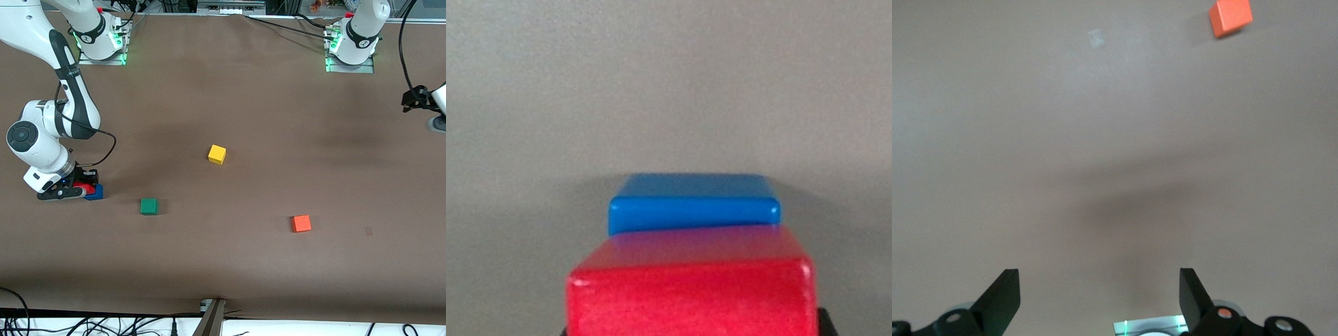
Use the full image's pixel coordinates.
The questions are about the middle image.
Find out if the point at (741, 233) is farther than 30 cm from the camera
No
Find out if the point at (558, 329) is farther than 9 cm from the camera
Yes
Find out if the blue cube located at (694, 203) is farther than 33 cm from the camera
No
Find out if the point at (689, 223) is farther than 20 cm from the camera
No
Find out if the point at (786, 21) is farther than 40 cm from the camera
No
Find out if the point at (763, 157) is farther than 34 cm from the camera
No
